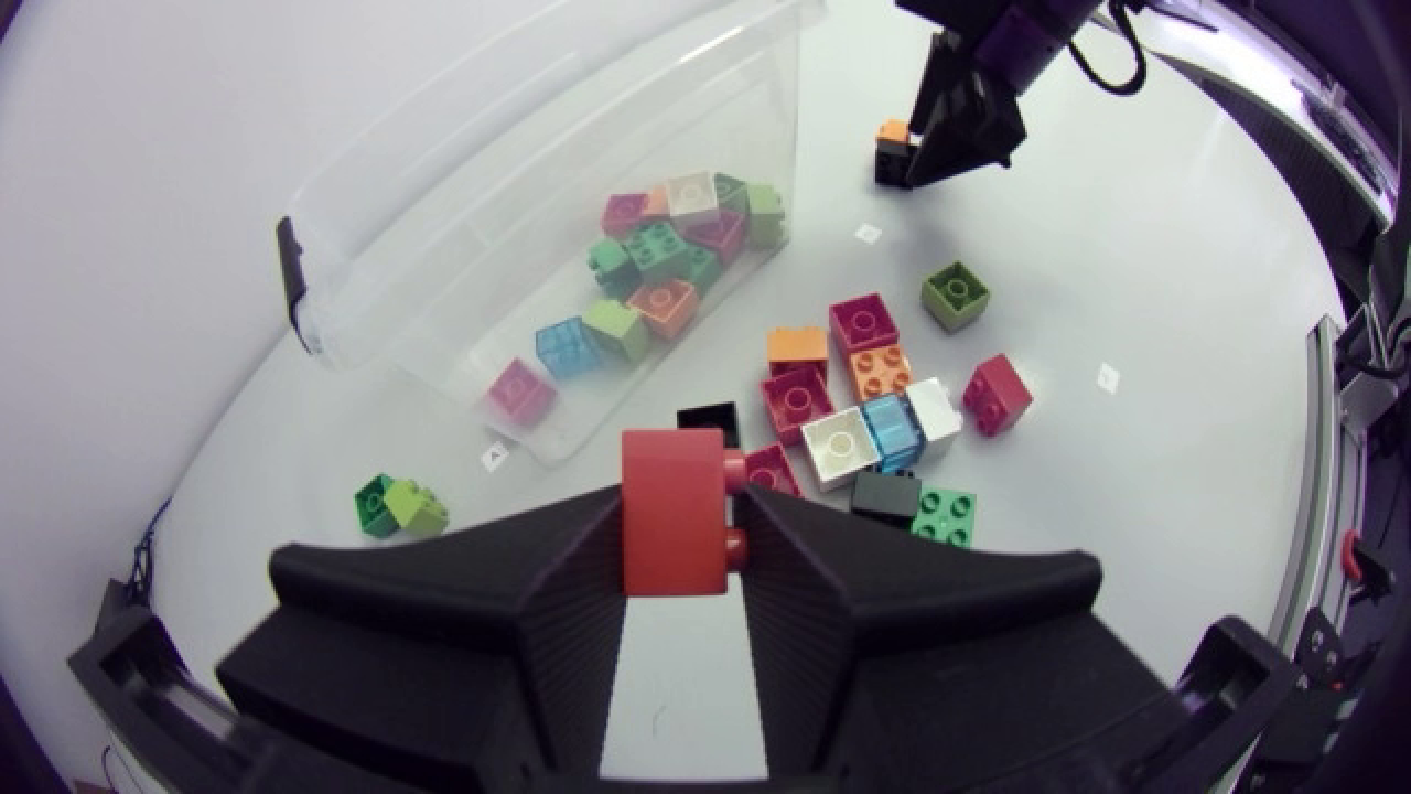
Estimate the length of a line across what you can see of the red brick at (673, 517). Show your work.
Real span ≈ 3.1 cm
Edge pixels: (673, 428), (673, 596)
Span in pixels = 596 - 428 = 168 px
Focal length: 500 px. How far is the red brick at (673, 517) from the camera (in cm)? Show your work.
Distance from the camera = focal length × real span / span in pixels = 500 × 3.1 / 168 = 9.2 cm
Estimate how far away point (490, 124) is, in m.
0.286
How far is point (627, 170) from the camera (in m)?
0.191
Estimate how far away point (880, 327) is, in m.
0.275
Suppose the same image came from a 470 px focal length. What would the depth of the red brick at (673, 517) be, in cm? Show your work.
Distance from the camera = focal length × real span / span in pixels = 470 × 3.1 / 168 = 8.7 cm
